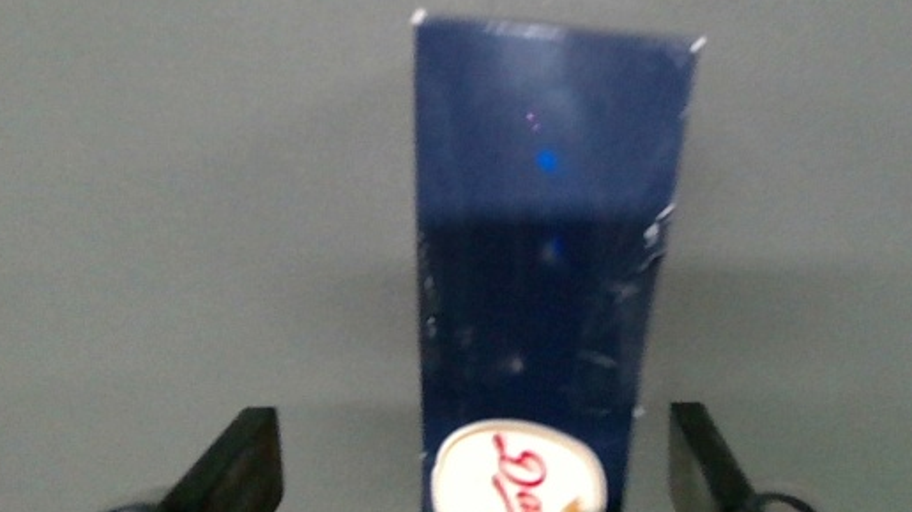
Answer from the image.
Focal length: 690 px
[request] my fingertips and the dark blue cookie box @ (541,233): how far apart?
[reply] 2.4 inches
